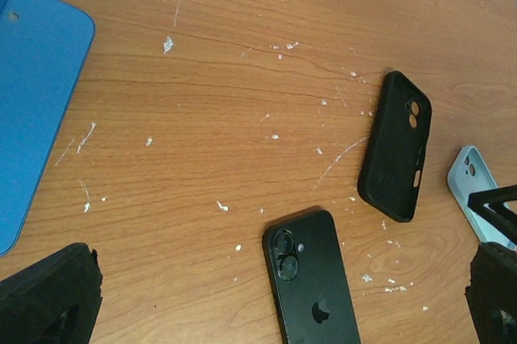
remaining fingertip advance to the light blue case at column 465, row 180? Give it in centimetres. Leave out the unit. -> 33.7
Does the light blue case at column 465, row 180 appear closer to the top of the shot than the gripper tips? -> yes
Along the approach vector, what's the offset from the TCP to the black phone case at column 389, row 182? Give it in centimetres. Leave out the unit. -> 25.8
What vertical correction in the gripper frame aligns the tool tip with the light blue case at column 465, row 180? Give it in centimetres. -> down 19.2
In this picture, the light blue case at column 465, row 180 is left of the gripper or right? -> right
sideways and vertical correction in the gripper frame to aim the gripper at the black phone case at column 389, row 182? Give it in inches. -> right 4.1, down 5.6
